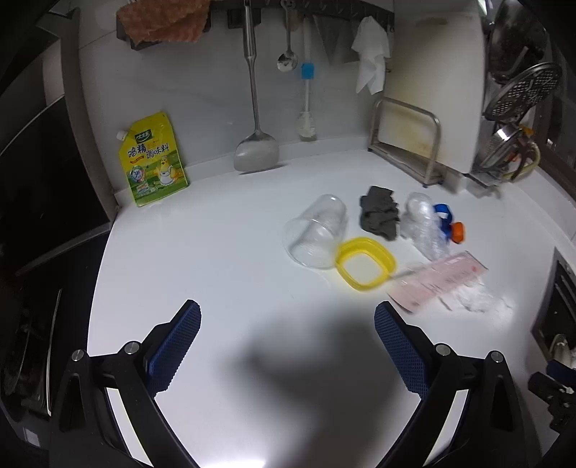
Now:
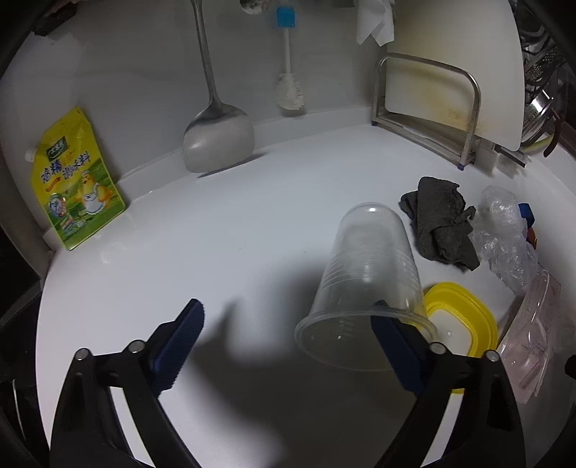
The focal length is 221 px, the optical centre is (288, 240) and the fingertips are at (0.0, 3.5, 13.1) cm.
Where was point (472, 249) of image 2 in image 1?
[393, 227]
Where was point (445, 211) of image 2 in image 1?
[377, 204]
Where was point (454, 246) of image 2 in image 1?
[377, 222]
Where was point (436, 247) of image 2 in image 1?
[369, 223]
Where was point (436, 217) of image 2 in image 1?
[370, 206]
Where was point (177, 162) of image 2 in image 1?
[228, 162]
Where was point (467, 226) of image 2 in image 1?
[393, 214]
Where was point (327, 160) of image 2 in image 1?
[324, 173]
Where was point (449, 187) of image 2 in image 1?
[386, 192]
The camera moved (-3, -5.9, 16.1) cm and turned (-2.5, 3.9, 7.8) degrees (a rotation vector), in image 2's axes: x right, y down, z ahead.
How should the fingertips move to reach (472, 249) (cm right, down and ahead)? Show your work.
Same point in image 1: (393, 227)
Lens distortion: too large to triangulate
Estimated depth ~ 14.3 cm
Right of the camera ~ 16.1 cm
Down from the camera ~ 0.7 cm
Offset = (right, down, depth) - fingertips = (16.1, 0.7, 14.3) - (0.0, 3.5, 13.1) = (16.1, -2.8, 1.2) cm
Between the fingers? no
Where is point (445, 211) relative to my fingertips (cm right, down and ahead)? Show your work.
Same point in image 1: (377, 204)
Lens distortion: too large to triangulate
Estimated depth ~ 14.9 cm
Right of the camera ~ 13.1 cm
Down from the camera ~ -2.4 cm
Offset = (right, down, depth) - fingertips = (13.1, -2.4, 14.9) - (0.0, 3.5, 13.1) = (13.1, -5.9, 1.8) cm
Between the fingers? no
